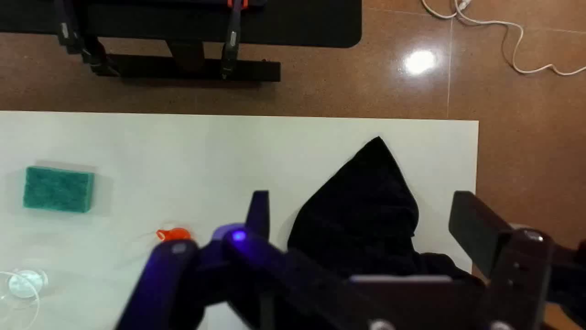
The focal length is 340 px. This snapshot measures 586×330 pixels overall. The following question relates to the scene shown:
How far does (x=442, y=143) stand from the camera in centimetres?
68.9

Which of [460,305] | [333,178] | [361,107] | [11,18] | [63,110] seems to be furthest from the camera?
[361,107]

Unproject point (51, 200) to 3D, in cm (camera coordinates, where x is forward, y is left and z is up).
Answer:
(49.2, 35.8, -4.9)

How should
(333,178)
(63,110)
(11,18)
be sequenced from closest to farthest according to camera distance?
1. (11,18)
2. (333,178)
3. (63,110)

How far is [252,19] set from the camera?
0.52 metres

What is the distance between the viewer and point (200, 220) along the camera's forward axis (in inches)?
22.44

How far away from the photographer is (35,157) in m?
0.50

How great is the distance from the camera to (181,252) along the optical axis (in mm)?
104

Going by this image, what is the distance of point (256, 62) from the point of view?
134.1cm

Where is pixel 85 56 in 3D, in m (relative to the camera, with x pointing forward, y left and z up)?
(0.485, 0.304, 0.159)

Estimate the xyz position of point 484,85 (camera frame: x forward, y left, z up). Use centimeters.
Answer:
(156.9, -88.1, 37.6)

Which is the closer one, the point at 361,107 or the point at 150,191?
the point at 150,191

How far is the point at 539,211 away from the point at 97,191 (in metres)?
1.94

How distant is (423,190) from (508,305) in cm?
64.8

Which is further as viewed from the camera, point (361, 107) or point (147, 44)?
point (361, 107)

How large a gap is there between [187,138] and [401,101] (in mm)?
1157

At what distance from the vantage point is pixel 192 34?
1.663 ft

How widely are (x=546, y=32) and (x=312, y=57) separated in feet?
3.86

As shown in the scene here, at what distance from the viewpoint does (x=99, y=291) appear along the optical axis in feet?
1.75

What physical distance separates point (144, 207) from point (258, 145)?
211 mm

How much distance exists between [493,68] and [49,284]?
1.79 m

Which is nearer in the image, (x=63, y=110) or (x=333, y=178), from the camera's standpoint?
(x=333, y=178)

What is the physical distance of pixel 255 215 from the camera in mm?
131
